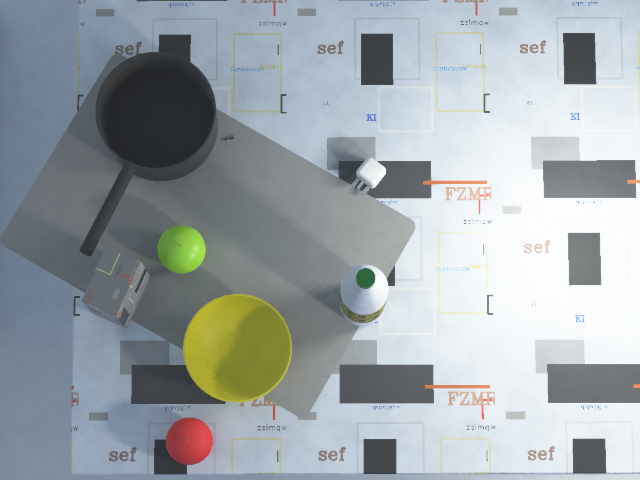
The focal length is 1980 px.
Operator: The bowl located at (x=237, y=348): more than 6 ft from the lens or not?
(A) No
(B) Yes
Robot: B
Operator: depth of the surface at (x=188, y=327)
(A) 5.4 ft
(B) 7.6 ft
(C) 10.7 ft
Robot: C
Operator: Please report the distance between the lens and the pot located at (x=152, y=124).
(A) 21.1 ft
(B) 40.2 ft
(C) 11.1 ft
Robot: C
Operator: Say how far the surface at (x=190, y=103) is from the surface at (x=197, y=384).
(A) 1.6 ft
(B) 3.4 ft
(C) 0.4 ft
(D) 0.8 ft
Robot: A
Operator: Camera distance of the box located at (x=116, y=287)?
(A) 6.5 ft
(B) 26.7 ft
(C) 10.4 ft
(D) 16.7 ft
Robot: C
Operator: In this picture, how far from the camera is the surface at (x=118, y=140)?
(A) 11.1 ft
(B) 61.1 ft
(C) 34.6 ft
(D) 19.6 ft
Robot: A
